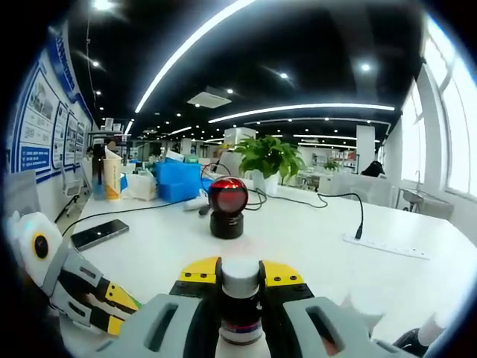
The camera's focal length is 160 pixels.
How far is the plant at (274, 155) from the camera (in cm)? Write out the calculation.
Physical size ~ 28.1 cm
Edges: (242, 157), (297, 155)
Apparent size = sqrt((297 - 242)**2 + (157 - 155)**2) = 55 px
Distance from the camera = focal length * physical size / apparent size = 160 * 28.1 / 55 = 81.7 cm
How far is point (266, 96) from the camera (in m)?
3.672
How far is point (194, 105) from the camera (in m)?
4.426
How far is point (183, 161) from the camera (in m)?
0.589
